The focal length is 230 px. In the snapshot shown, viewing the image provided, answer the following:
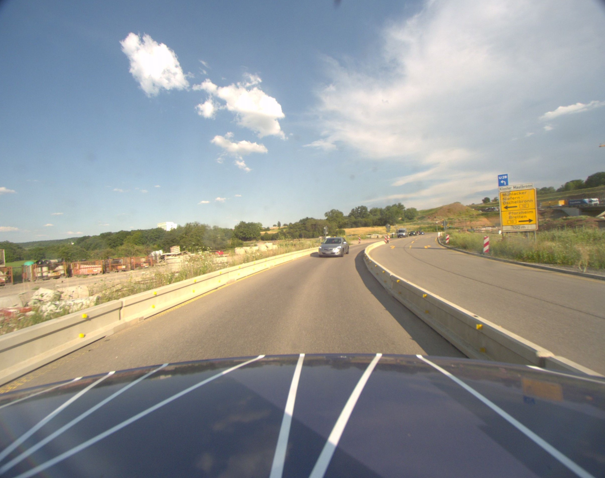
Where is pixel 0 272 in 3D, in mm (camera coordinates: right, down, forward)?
(-16965, 1875, 12711)

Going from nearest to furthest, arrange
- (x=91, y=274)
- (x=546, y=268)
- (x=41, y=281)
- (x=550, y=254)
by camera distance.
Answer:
(x=546, y=268), (x=550, y=254), (x=41, y=281), (x=91, y=274)

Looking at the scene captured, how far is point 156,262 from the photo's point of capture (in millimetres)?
19651

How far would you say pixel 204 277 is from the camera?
788 centimetres

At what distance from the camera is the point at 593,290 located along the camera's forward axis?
255 inches

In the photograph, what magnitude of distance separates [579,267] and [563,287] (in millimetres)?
3942

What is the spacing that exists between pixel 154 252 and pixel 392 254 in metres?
20.6

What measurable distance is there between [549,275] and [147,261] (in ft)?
87.1

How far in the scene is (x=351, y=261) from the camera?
47.1 feet

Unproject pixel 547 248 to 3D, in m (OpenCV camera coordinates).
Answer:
(12.44, 0.50, 11.58)

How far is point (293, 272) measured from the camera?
10.8m

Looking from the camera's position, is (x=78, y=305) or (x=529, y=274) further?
(x=529, y=274)

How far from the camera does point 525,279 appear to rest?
7966mm

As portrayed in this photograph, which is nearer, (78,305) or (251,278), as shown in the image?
(78,305)

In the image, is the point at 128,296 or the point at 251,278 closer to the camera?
the point at 128,296

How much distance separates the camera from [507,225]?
1690cm

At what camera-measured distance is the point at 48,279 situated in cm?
1318

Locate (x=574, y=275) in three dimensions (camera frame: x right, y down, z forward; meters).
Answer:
(9.75, 1.31, 8.18)

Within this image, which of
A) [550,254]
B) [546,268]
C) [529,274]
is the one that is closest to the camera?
[529,274]

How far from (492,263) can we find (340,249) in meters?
8.75

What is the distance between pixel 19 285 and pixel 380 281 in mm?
19508

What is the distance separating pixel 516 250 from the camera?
12.7m

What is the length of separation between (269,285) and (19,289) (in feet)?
44.0
